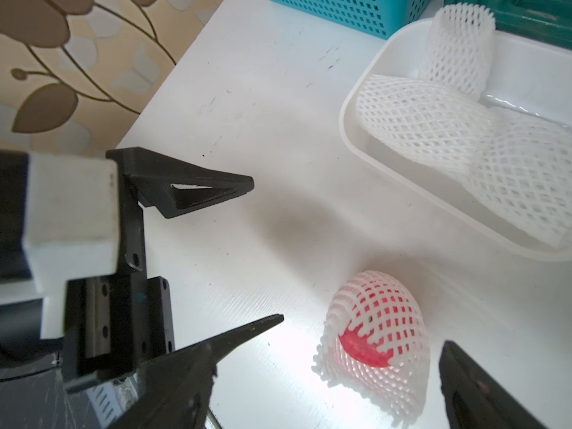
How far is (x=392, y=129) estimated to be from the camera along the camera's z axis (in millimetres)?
241

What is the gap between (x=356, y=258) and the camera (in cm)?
28.0

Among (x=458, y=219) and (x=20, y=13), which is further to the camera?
(x=20, y=13)

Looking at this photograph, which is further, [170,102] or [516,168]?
[170,102]

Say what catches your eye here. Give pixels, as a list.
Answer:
- white foam net [380, 305]

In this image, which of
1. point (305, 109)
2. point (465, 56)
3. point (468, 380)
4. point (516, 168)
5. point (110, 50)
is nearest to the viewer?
point (468, 380)

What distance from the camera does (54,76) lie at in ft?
1.712

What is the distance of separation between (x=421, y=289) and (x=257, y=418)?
0.226m

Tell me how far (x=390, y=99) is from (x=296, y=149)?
14.8cm

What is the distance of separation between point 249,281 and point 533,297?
0.302 meters

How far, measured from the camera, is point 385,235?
10.66 inches

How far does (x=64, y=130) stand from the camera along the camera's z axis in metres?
0.574

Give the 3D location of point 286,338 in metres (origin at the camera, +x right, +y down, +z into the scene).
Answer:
(0.004, 0.134, 0.298)

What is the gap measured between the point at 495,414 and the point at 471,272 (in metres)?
0.205

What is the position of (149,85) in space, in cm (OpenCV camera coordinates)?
(-29.8, -26.9, 62.0)

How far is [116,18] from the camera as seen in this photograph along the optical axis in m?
0.525

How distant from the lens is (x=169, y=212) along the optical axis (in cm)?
22.0

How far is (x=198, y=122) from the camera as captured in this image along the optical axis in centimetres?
46.7
